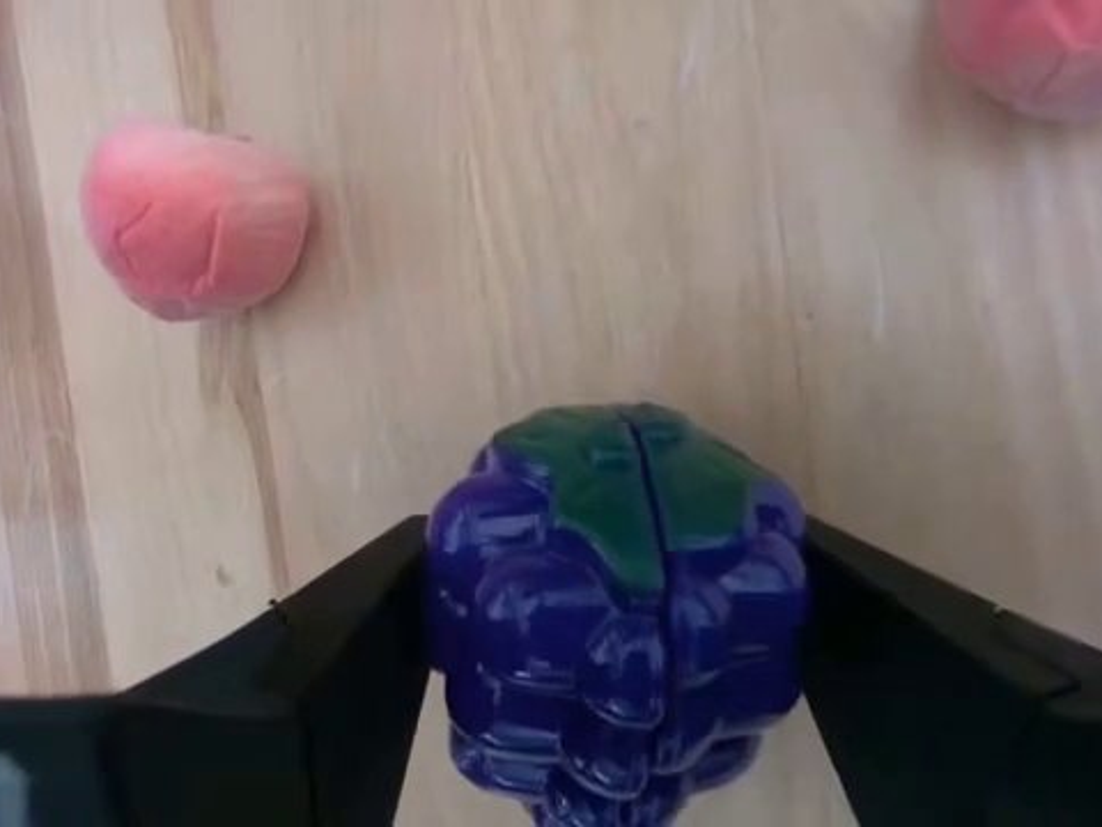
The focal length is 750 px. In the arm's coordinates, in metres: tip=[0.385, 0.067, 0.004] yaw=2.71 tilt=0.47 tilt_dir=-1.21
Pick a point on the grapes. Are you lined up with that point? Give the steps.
Grapes: pixel (616, 600)
Going straight down, the gripper lands at: (606, 544)
Gap right in the image ≈ 0.009 m
Gap up in the image ≈ 0.000 m
Image right, in the arm's axes = (cos(yaw), sin(yaw)) = (cos(2.71), sin(2.71)) = (-0.908, 0.418)
Image up, in the arm's axes = (-sin(yaw), cos(yaw)) = (-0.418, -0.908)
Move = gap right * image right + gap up * image up = 0.009 * (-0.908, 0.418) + 0.000 * (-0.418, -0.908) = (-0.008, 0.004) m
New position = tip + move = (0.385, 0.067) + (-0.008, 0.004) = (0.377, 0.071) m
Distance to move = sqrt((-0.008)^2 + 0.004^2) = 0.009 m
Lined up (within 0.02 m)? 0.009 < 0.02, so yes
